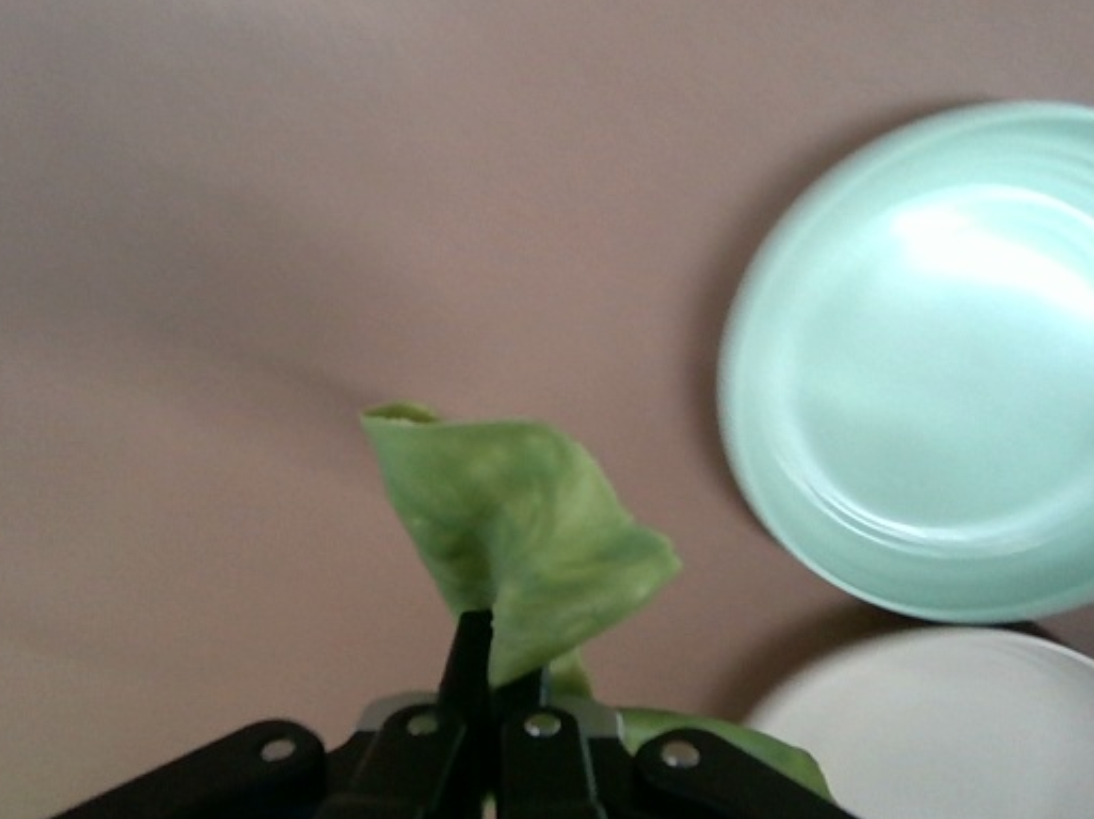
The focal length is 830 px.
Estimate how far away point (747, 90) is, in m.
0.302
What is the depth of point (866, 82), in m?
0.299
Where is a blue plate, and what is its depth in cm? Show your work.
Position in the image: (977, 359)
Opposite edges: (974, 107), (974, 621)
Span in pixels = 621 − 107 = 514 px
Actual span ≈ 19.8 cm
Distance = focal length × actual span / span in pixels = 830 × 19.8 / 514 = 32.0 cm
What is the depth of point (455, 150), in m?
0.315
